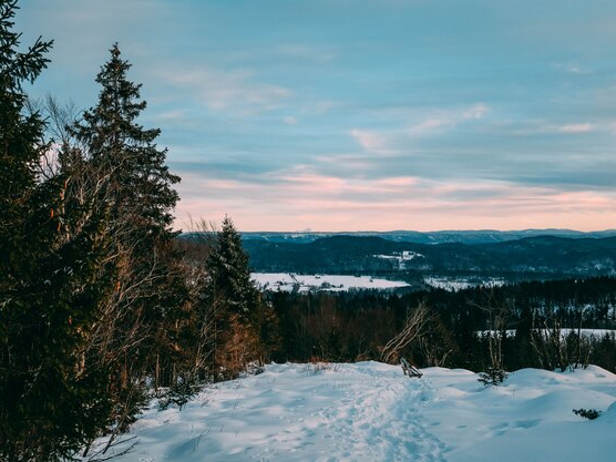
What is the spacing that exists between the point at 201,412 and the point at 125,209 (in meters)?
6.80

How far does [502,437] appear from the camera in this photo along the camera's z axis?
8.14 m

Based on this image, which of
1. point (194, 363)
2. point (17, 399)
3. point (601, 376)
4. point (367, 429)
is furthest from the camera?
point (194, 363)

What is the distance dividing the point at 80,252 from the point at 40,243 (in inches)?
23.3

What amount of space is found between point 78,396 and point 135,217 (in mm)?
9077

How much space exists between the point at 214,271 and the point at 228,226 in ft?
11.0

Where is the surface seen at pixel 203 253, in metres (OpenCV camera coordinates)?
(-6.54, 1.38, 25.28)

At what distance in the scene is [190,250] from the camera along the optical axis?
24.5 meters

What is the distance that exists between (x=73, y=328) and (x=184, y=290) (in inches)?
564

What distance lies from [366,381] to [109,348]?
31.2 feet

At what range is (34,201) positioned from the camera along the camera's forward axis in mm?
6740

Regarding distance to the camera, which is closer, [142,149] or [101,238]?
[101,238]

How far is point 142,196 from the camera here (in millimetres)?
17072

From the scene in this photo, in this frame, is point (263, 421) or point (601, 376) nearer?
point (263, 421)

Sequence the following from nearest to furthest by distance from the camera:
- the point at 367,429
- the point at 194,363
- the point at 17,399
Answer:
1. the point at 17,399
2. the point at 367,429
3. the point at 194,363

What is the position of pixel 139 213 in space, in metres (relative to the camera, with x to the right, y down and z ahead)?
(-6.84, -0.71, 16.39)

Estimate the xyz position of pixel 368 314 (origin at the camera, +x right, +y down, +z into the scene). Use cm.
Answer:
(1125, 1553, 7585)

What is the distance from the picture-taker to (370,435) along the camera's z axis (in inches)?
354

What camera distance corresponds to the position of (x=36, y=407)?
594 centimetres

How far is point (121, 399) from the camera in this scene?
10383 millimetres

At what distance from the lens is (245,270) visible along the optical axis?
2983cm

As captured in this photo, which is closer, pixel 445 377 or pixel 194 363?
pixel 445 377

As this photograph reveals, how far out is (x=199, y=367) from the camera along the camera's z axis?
23.5m
